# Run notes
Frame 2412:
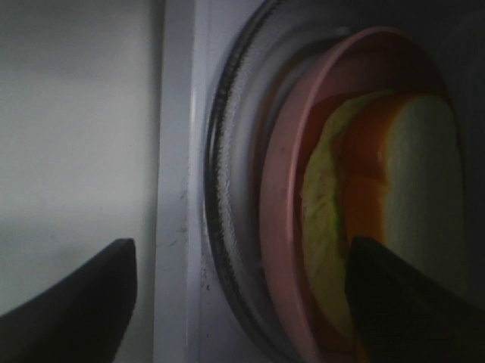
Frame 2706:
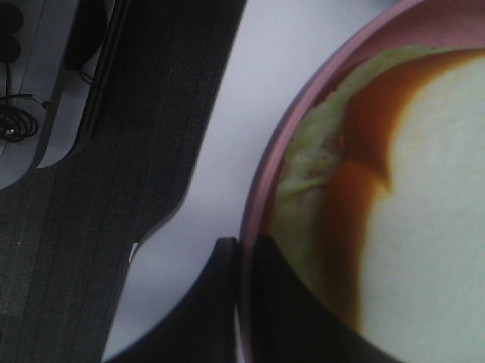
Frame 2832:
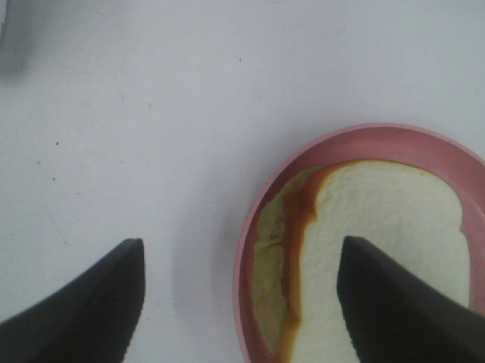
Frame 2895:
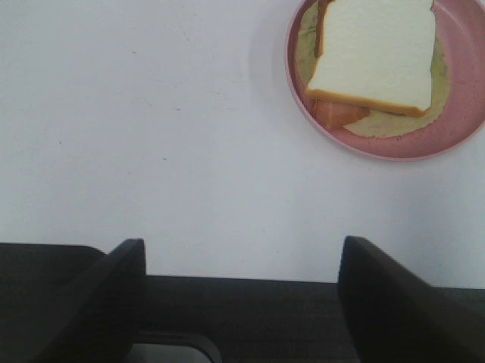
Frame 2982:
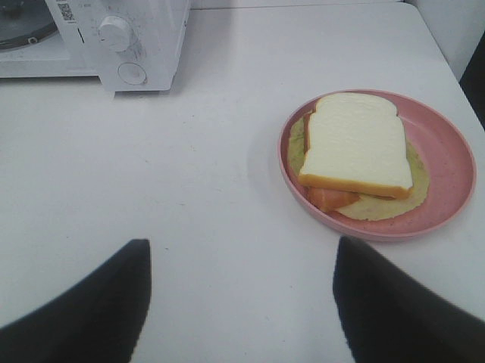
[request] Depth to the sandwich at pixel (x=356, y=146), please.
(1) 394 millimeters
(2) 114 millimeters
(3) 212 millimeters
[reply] 1
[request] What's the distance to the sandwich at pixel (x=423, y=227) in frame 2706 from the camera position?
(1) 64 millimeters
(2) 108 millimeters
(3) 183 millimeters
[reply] 2
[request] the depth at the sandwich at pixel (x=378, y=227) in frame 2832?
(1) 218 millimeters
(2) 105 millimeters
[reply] 1
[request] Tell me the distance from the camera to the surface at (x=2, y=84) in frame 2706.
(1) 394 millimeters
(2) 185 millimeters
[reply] 1
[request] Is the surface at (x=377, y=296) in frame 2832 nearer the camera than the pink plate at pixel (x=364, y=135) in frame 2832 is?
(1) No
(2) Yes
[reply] 2
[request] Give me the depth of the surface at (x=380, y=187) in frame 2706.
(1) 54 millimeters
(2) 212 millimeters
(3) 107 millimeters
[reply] 3
